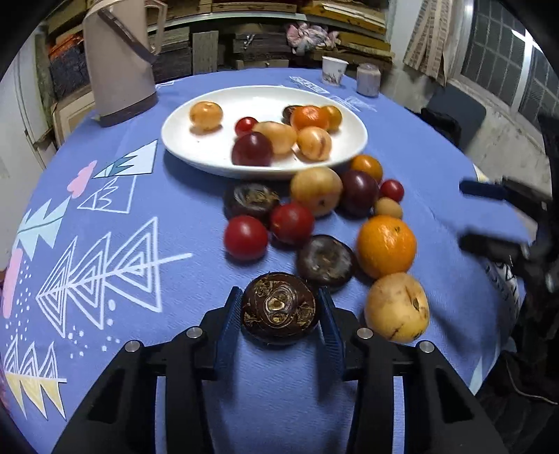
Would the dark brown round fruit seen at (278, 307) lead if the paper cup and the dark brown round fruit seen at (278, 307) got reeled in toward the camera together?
yes
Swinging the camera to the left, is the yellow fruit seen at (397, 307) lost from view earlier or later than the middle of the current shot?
earlier
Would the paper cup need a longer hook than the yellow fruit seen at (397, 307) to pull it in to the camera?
yes
